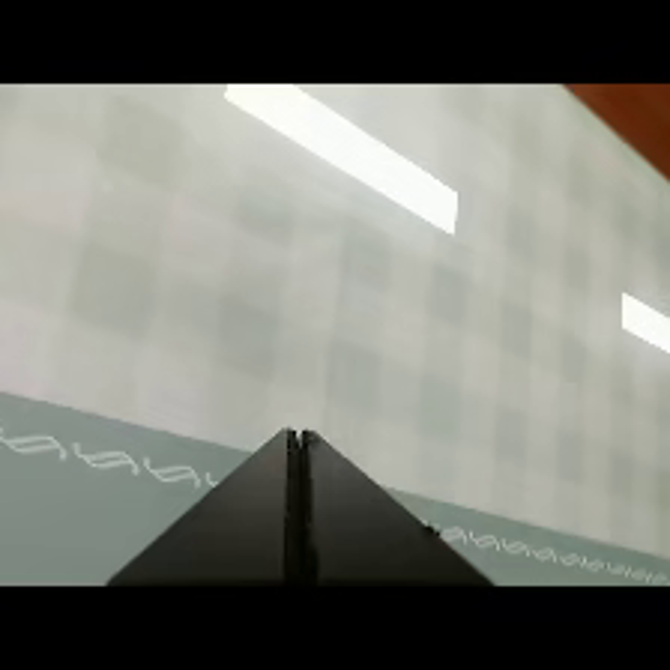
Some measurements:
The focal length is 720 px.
<question>How much more distant than the surface at <91, 453> is the surface at <309, 198>?
A. 10cm
B. 7cm
C. 15cm</question>
<answer>A</answer>
<question>The surface at <100, 240>: more than 80cm from the lens or not?
A. Yes
B. No</question>
<answer>B</answer>
<question>distance the surface at <309, 198> and the surface at <632, 483>
A. 39cm
B. 101cm
C. 62cm
D. 24cm</question>
<answer>A</answer>
<question>Could you estimate how far the surface at <623, 288> is from the camera?
A. 100cm
B. 65cm</question>
<answer>B</answer>
<question>From the camera's point of view, is the surface at <97, 321> or the surface at <575, 174> farther away?
A. the surface at <97, 321>
B. the surface at <575, 174></question>
<answer>B</answer>
<question>depth of the surface at <632, 483>
A. 91cm
B. 61cm</question>
<answer>B</answer>
